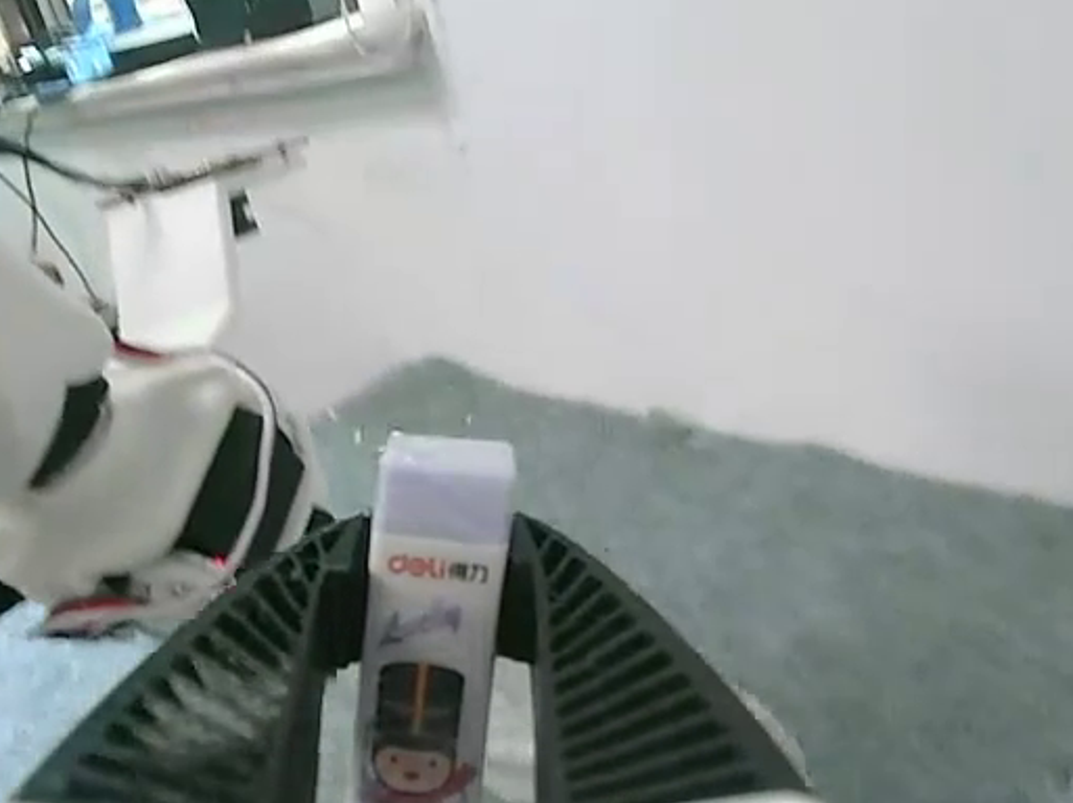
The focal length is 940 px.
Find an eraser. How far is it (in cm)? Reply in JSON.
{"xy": [427, 657], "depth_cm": 11.9}
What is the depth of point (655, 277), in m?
0.56
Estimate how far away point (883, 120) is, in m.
0.43
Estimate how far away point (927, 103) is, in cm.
41.2
